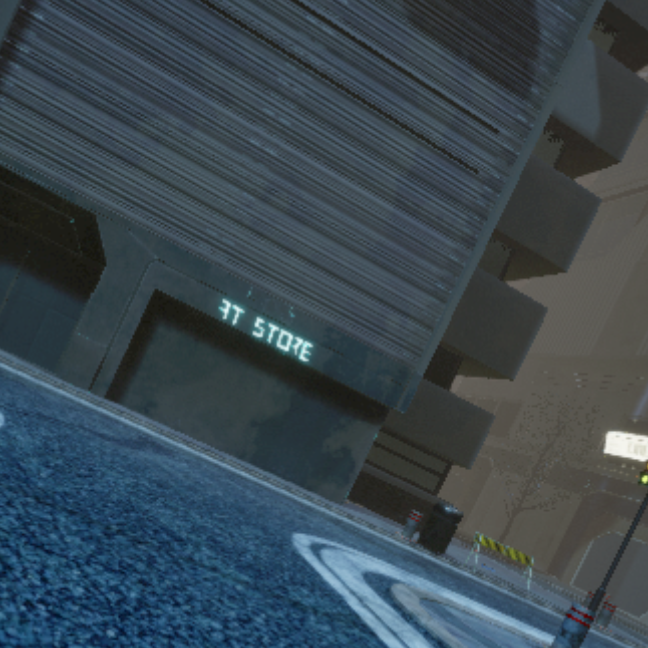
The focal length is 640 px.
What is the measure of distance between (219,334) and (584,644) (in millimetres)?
7665

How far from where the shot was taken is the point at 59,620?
1.96 metres

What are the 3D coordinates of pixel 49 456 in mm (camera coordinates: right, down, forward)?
(-2041, 979, 4432)

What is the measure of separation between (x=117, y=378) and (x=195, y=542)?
7833 millimetres

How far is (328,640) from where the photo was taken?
3280 mm

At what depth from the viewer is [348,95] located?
41.4 ft

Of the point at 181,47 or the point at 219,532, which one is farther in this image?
the point at 181,47

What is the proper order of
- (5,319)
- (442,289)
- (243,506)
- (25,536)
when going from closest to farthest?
(25,536), (243,506), (5,319), (442,289)

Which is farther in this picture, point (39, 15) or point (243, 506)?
point (39, 15)

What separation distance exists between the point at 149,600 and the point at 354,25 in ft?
39.4

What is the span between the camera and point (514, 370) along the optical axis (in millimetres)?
17161

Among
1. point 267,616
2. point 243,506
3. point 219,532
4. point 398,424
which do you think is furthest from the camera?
point 398,424

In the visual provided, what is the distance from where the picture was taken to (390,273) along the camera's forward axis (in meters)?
12.8

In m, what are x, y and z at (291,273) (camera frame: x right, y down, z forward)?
(-0.66, -0.84, 12.16)

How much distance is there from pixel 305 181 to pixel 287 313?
2391mm

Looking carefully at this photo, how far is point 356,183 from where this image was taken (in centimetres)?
1262

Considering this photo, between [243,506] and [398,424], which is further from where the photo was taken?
[398,424]

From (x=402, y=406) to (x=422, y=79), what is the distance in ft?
19.7

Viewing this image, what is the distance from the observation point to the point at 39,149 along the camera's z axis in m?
10.8

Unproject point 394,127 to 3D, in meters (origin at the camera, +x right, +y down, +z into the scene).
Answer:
(1.17, -3.47, 12.90)

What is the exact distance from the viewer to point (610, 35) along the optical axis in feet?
61.6

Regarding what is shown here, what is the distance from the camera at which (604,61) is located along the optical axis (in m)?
18.1

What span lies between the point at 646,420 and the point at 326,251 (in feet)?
88.2
